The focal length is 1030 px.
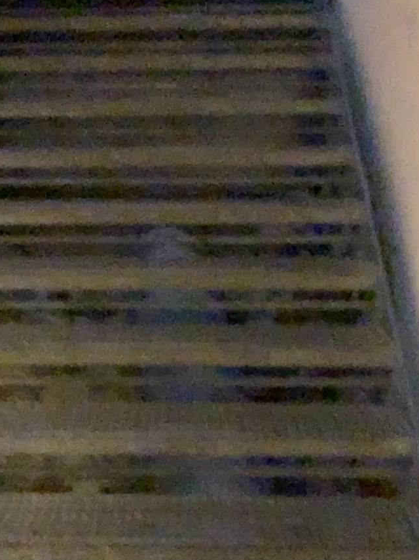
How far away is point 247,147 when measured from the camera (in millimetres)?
3728

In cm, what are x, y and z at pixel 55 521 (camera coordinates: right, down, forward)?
(-38, 60, 255)

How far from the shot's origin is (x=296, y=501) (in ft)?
8.73

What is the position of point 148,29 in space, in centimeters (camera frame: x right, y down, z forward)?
(-26, -107, 447)

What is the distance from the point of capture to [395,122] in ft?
11.7

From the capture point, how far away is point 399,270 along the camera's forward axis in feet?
11.4

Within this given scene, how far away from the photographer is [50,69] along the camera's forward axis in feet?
13.7

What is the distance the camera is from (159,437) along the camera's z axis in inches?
107

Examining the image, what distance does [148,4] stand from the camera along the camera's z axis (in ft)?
15.4

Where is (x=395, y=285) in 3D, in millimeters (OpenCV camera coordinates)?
(607, 19, 3457)

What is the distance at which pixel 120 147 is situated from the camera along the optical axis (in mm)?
3702

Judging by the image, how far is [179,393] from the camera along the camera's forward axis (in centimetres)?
329
